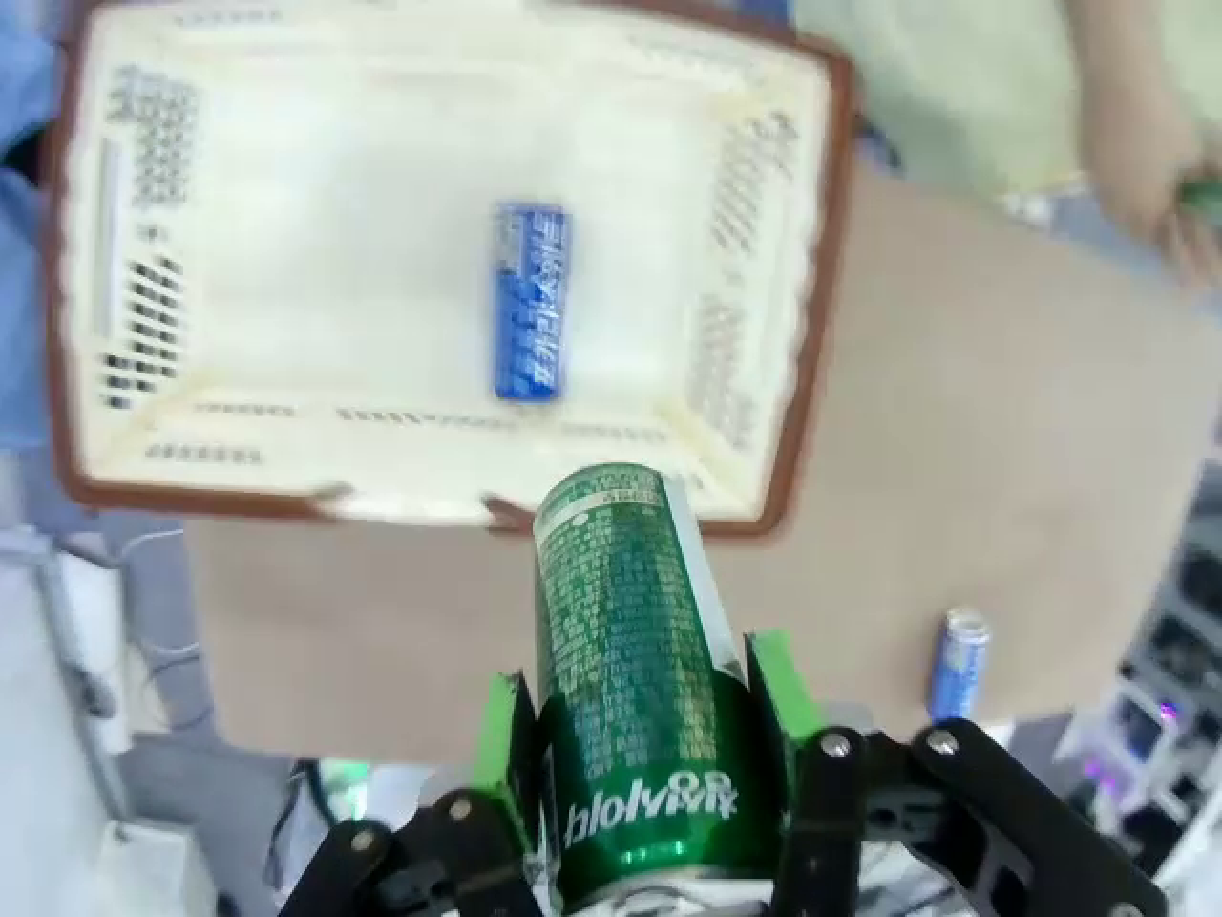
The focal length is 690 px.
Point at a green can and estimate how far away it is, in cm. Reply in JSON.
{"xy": [655, 774], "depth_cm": 11.0}
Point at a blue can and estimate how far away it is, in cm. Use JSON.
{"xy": [531, 230], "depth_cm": 41.9}
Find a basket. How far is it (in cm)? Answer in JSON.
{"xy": [287, 172], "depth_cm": 41.8}
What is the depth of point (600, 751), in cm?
11.7
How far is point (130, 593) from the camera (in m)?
1.400
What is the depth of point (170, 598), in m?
1.429
